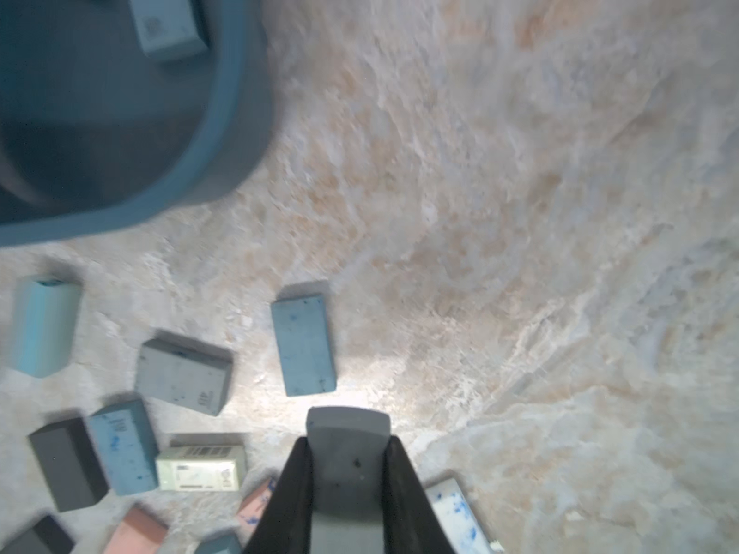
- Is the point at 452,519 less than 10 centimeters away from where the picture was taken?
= no
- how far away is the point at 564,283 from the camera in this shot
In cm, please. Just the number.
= 15.3
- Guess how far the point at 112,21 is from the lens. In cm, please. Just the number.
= 12.9
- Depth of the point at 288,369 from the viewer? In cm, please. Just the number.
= 14.9
